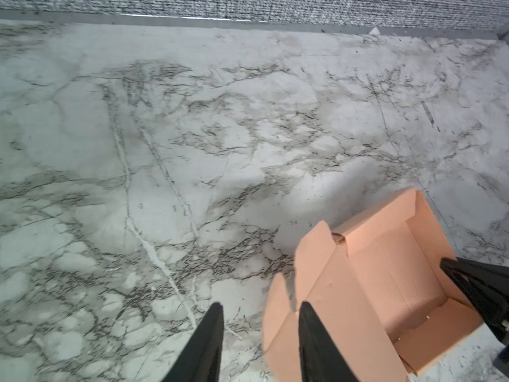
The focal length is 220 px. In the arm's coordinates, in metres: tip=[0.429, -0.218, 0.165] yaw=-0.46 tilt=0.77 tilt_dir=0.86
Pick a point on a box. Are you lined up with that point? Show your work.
Box: at (394, 313)
Spot straight below the gripper: (222, 280)
Offset right in the picture: about 0.211 m
Offset up in the picture: about -0.041 m
Picture right, in the arm's axes = (cos(yaw), sin(yaw)) = (cos(-0.46), sin(-0.46)) = (0.896, -0.444)
Picture up, in the arm's axes = (-sin(yaw), cos(yaw)) = (0.444, 0.896)
Move = offset right * picture right + offset up * picture up = 0.211 * (0.896, -0.444) + (-0.041) * (0.444, 0.896) = (0.171, -0.130) m
Goal = tip + move = (0.429, -0.218) + (0.171, -0.130) = (0.600, -0.348) m
Distance to move = sqrt(0.171^2 + (-0.130)^2) = 0.215 m
Lined up (within 0.02 m)? 0.215 >= 0.02, so no
